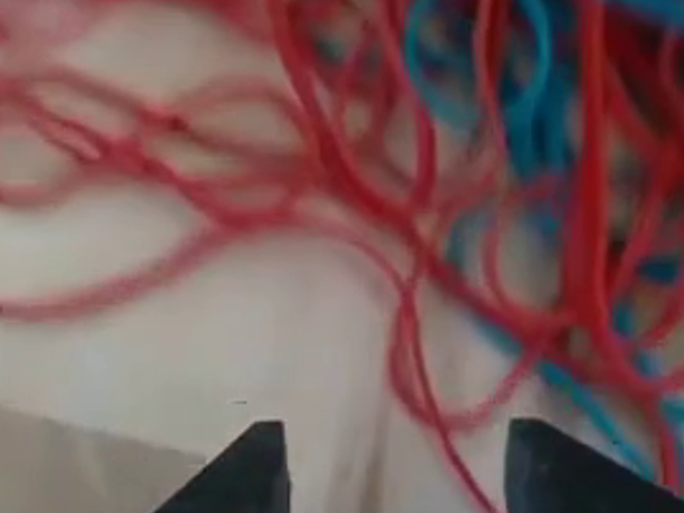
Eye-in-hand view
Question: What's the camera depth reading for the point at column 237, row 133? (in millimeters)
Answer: 153 mm

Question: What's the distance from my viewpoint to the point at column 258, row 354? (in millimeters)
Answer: 141 mm

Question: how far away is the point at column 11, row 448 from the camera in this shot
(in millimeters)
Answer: 131 mm

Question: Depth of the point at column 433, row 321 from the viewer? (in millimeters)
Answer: 145 mm

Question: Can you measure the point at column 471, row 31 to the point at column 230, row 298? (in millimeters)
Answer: 67 mm

